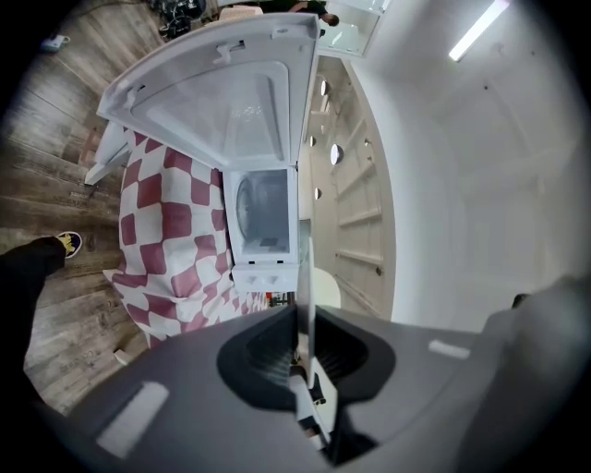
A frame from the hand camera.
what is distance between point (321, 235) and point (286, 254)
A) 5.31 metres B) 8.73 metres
A) 5.31 metres
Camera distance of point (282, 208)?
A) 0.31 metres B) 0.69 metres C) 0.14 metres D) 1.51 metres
B) 0.69 metres
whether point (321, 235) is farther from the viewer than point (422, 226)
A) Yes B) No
A) Yes
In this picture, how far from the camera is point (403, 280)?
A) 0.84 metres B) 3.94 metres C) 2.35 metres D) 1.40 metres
D) 1.40 metres
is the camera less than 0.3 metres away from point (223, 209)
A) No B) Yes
A) No
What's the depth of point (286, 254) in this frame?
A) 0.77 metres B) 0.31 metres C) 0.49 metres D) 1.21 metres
C) 0.49 metres
